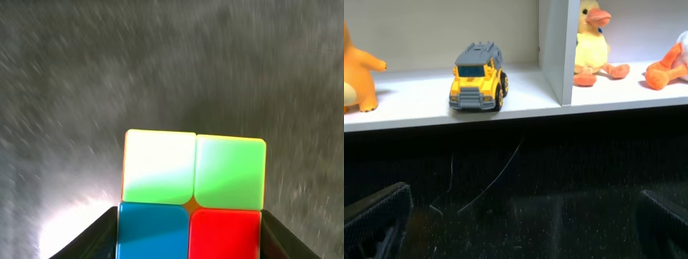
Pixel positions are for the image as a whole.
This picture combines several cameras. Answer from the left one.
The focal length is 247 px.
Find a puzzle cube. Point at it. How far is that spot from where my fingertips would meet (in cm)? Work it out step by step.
Where the fingertips would meet: pixel (189, 213), depth ≈ 9.9 cm
Puzzle cube: pixel (191, 177), depth ≈ 8.4 cm
Forward = object depth - fingertip depth = 8.4 - 9.9 = -1.5 cm
Right of the fingertips ≈ 0.1 cm
Down from the fingertips ≈ -1.7 cm
Straight-line distance = sqrt(forward^2 + right^2 + down^2) = sqrt((-1.5)^2 + 0.1^2 + (-1.7)^2) = 2.3 cm
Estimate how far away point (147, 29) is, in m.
0.189
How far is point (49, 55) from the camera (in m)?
0.183
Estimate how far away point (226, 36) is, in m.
0.193
